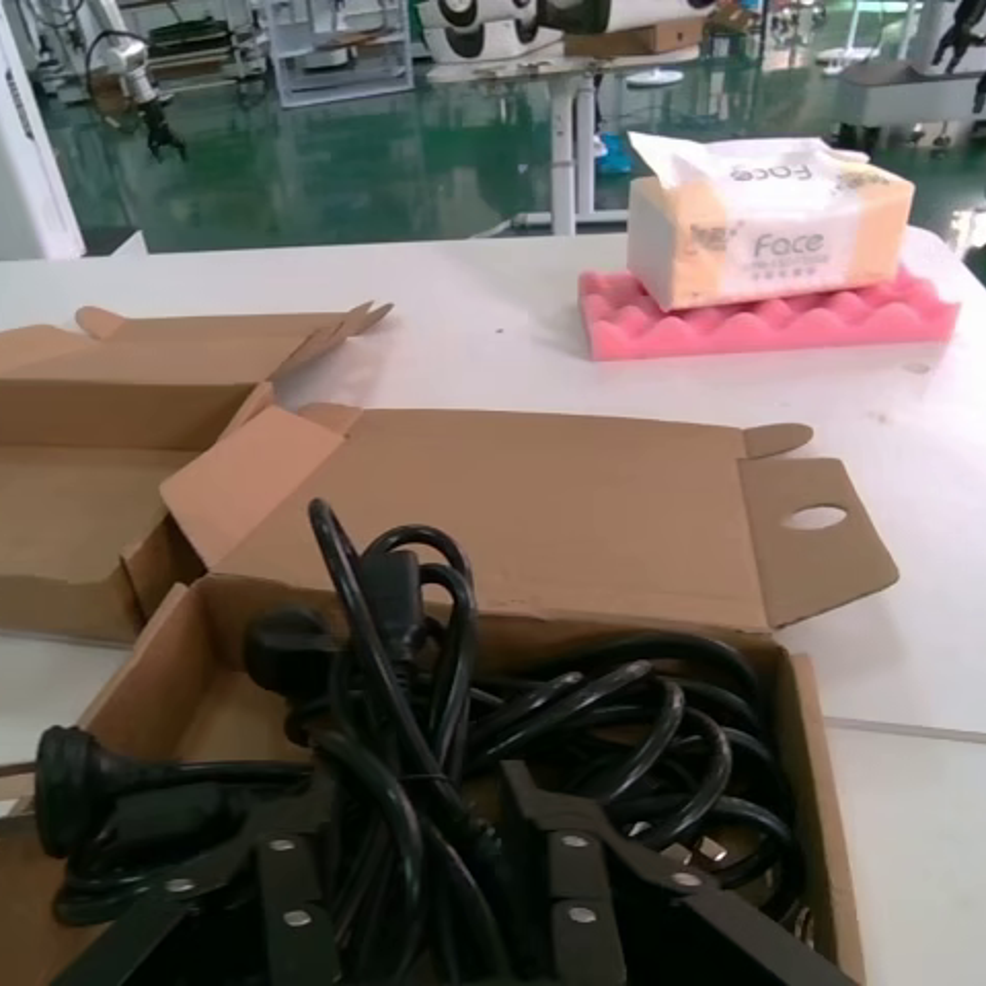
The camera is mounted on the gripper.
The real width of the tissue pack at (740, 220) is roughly 170 millimeters.
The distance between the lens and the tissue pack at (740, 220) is 495 millimeters.
